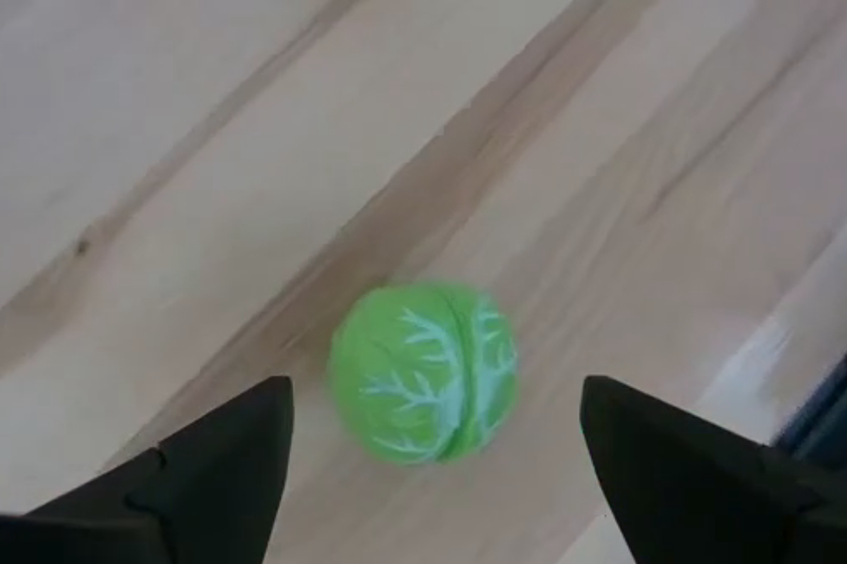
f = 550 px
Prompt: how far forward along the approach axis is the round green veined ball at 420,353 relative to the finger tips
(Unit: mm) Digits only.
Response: 24

